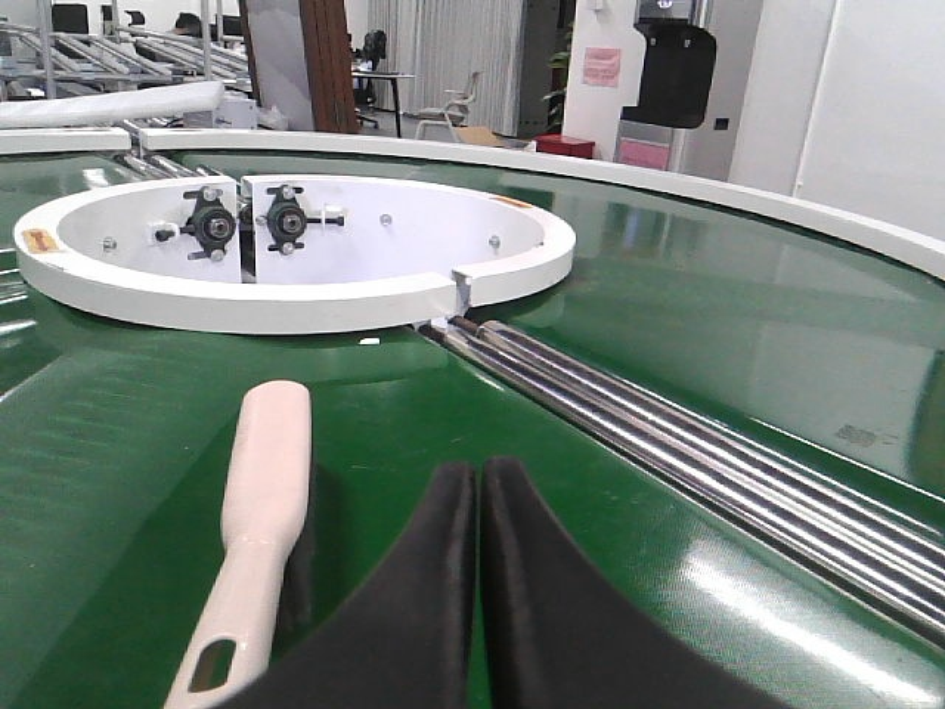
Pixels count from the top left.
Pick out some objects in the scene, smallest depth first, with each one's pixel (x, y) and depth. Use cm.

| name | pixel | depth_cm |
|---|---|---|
| metal rod | [833, 529] | 43.4 |
| black valve | [211, 225] | 102.1 |
| black valve | [285, 220] | 109.7 |

